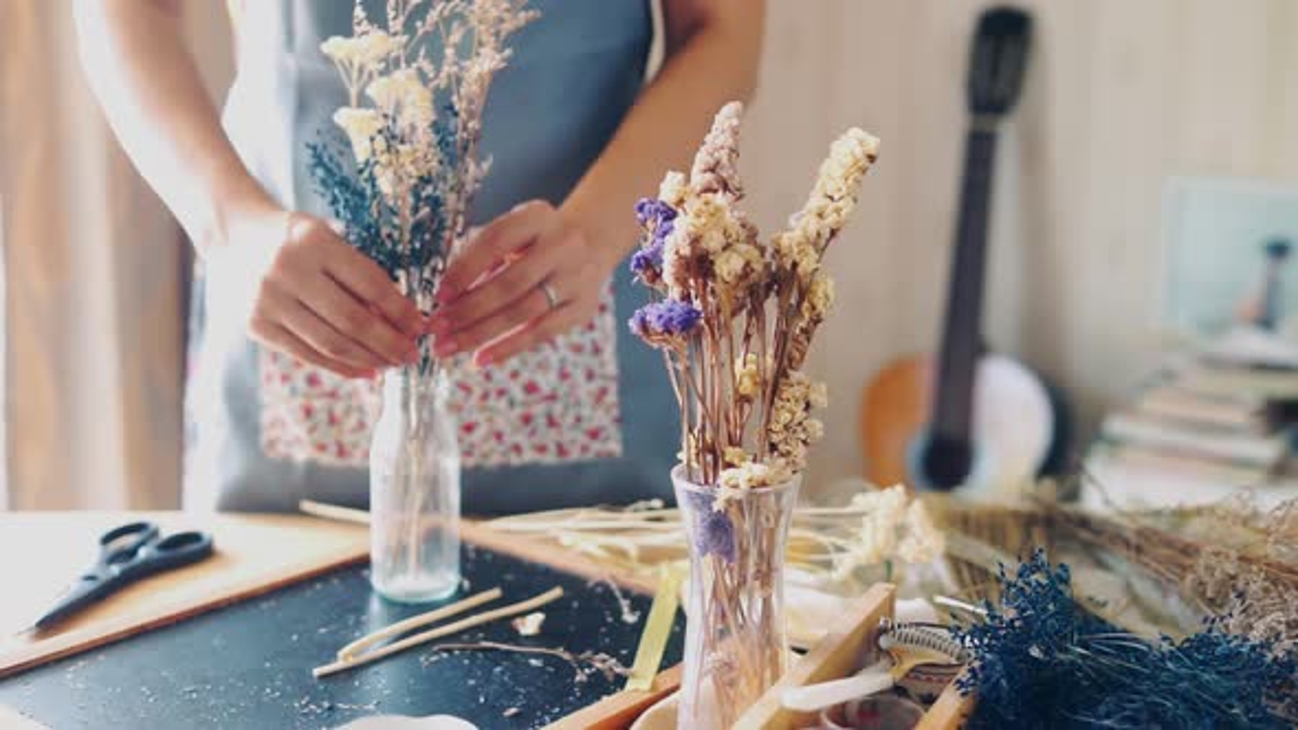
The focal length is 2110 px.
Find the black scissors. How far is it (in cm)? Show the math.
Location: (126, 566)
Opposite edges: (29, 629), (205, 533)
Apparent span = sqrt((205 - 29)**2 + (629 - 533)**2) = 200 px
True span ~ 15.1 cm
Distance = focal length * true span / apparent span = 2110 * 15.1 / 200 = 159.3 cm
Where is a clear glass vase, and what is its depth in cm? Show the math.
Location: (414, 489)
Opposite edges: (414, 366), (414, 601)
Apparent span = 601 - 366 = 235 px
True span ~ 17.1 cm
Distance = focal length * true span / apparent span = 2110 * 17.1 / 235 = 153.5 cm
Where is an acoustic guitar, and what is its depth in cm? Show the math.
Location: (966, 381)
Opposite edges: (949, 487), (1002, 7)
Apparent span = sqrt((1002 - 949)**2 + (487 - 7)**2) = 483 px
True span ~ 72.8 cm
Distance = focal length * true span / apparent span = 2110 * 72.8 / 483 = 318.0 cm
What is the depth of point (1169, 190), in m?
3.148
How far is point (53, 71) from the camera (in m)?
2.091
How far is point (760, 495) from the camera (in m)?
1.201
